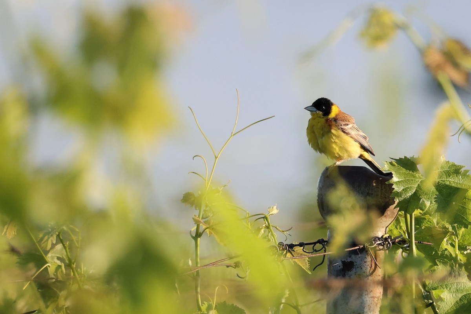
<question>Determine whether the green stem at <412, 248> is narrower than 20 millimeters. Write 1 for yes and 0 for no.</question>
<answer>1</answer>
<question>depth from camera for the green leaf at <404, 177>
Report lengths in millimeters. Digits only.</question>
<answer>1044</answer>
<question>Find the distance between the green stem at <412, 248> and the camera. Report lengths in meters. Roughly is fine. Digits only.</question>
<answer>1.08</answer>
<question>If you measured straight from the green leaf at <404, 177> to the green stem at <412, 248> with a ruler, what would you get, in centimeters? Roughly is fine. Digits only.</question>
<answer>12</answer>
